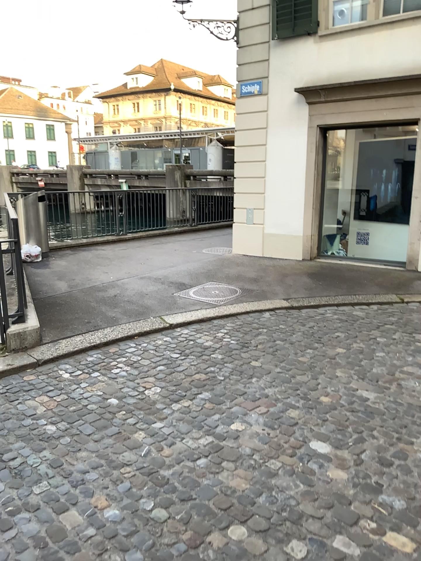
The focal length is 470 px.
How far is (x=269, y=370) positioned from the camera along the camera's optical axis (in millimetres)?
3770

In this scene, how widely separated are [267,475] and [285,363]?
1.51 meters

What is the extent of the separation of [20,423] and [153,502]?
1.29m

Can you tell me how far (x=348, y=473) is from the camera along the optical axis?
2418mm

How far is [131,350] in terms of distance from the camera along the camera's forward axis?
14.3ft

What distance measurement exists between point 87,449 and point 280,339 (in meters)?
2.22

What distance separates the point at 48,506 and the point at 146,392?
50.4 inches

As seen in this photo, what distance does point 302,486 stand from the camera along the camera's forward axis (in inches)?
91.8

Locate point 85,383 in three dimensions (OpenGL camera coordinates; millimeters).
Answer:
(-994, -827, -3695)

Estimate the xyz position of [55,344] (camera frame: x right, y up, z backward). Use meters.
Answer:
(-1.51, -0.63, -4.51)

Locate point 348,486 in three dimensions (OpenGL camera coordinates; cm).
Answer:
(68, -103, -232)

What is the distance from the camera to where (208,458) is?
2621 millimetres

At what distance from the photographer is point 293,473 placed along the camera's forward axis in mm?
2439

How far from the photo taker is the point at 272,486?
235 cm

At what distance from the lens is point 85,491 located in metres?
2.39

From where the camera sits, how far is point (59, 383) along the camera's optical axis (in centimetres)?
371
